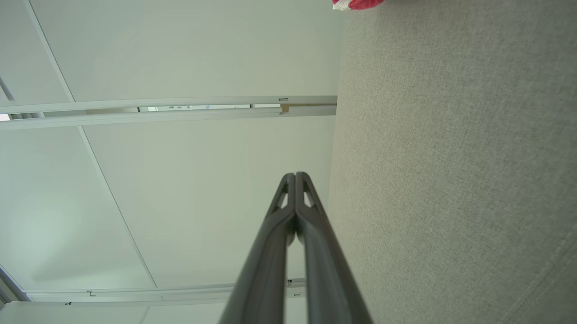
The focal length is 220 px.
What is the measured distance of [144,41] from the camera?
0.68m

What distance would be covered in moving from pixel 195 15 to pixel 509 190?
82.0 centimetres

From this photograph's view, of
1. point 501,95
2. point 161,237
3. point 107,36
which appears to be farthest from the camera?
point 161,237

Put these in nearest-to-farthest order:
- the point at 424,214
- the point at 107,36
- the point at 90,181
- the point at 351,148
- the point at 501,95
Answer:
the point at 501,95 < the point at 424,214 < the point at 351,148 < the point at 107,36 < the point at 90,181

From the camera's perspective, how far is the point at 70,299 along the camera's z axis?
42.37 inches

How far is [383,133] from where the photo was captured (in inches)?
11.13

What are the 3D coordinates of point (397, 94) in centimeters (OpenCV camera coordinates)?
(12.1, -7.6, 24.8)

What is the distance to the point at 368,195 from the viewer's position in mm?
333

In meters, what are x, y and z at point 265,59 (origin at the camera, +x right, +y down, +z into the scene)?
(-0.079, -0.344, 0.741)

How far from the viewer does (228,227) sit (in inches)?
39.63

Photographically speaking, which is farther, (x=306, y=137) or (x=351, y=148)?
(x=306, y=137)

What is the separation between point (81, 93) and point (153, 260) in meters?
0.77

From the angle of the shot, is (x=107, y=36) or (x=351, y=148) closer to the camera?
(x=351, y=148)

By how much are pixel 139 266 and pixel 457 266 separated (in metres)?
1.27

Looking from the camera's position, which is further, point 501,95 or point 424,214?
point 424,214

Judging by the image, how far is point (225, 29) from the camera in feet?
2.26

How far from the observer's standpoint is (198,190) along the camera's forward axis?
901 mm

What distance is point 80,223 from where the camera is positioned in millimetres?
901

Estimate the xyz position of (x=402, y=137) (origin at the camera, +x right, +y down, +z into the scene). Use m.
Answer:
(0.125, -0.028, 0.245)

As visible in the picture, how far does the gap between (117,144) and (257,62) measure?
575 mm

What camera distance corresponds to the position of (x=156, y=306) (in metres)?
1.09

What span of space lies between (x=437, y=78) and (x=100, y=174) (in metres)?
1.05

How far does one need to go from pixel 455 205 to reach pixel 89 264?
1424 millimetres
